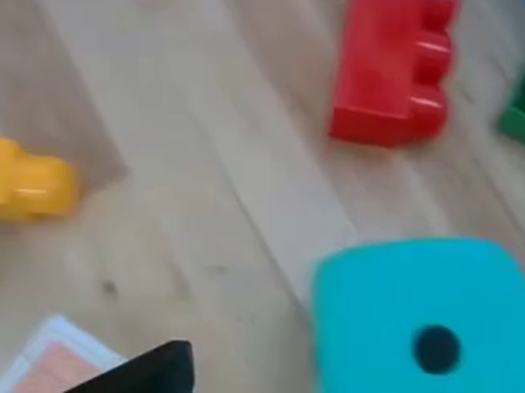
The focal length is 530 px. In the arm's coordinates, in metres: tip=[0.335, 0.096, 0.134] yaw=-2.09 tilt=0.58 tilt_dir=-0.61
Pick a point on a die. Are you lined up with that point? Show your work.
Die: pixel (429, 353)
Spot straight below the gripper: (354, 376)
Gap right in the picture ≈ 0.026 m
Gap up in the picture ≈ 0.008 m
Picture right, in the arm's axes = (cos(yaw), sin(yaw)) = (cos(-2.09), sin(-2.09)) = (-0.496, -0.868)
Picture up, in the arm's axes = (-sin(yaw), cos(yaw)) = (0.868, -0.496)
Move = gap right × picture right + gap up × picture up = 0.026 × (-0.496, -0.868) + 0.008 × (0.868, -0.496) = (-0.006, -0.027) m
New position = tip + move = (0.335, 0.096) + (-0.006, -0.027) = (0.329, 0.069) m
Distance to move = √((-0.006)² + (-0.027)²) = 0.028 m
Lined up (within 0.02 m)? 0.028 ≥ 0.02, so no
